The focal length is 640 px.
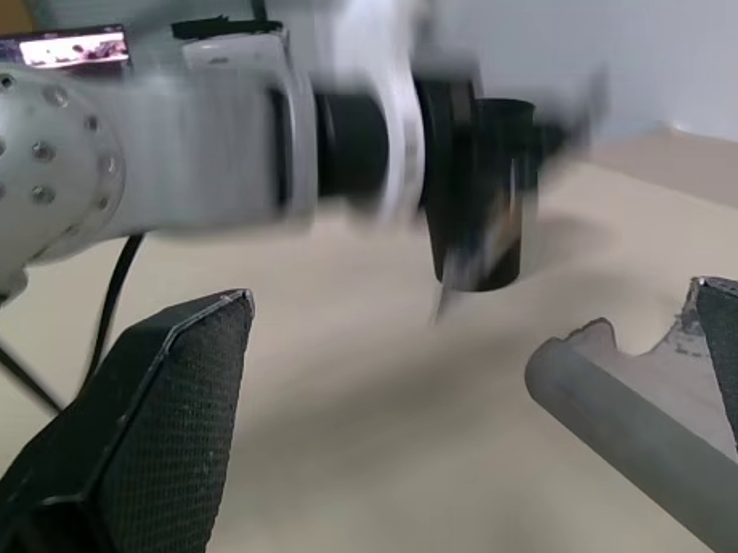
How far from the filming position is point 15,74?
0.18m

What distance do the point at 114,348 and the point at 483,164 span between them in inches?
7.40

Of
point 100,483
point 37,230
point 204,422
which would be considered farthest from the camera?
point 37,230

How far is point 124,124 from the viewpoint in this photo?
0.632 ft

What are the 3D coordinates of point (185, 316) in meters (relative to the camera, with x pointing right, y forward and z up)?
(-0.023, 0.082, -0.005)

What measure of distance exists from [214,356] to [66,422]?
0.078 feet

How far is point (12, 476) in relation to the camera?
2.36 inches

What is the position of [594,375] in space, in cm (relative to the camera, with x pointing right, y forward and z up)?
(9.6, 26.4, -4.2)

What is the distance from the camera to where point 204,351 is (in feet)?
0.27

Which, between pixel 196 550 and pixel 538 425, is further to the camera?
pixel 538 425

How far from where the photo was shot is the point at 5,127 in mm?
175

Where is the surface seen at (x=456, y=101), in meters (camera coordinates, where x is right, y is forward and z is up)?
(0.032, 0.232, 0.064)

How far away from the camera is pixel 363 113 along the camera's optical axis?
0.733 feet

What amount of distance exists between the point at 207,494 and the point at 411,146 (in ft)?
0.54

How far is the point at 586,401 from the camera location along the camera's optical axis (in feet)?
0.87

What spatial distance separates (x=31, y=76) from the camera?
18.0 cm

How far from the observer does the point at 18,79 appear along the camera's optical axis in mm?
179

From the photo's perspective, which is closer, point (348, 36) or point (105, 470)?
point (105, 470)

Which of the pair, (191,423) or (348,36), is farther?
(348,36)

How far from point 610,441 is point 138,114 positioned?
0.21 meters

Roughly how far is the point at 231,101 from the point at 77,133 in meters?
0.05

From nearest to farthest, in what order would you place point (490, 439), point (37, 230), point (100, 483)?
1. point (100, 483)
2. point (37, 230)
3. point (490, 439)

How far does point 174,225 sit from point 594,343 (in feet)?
0.70
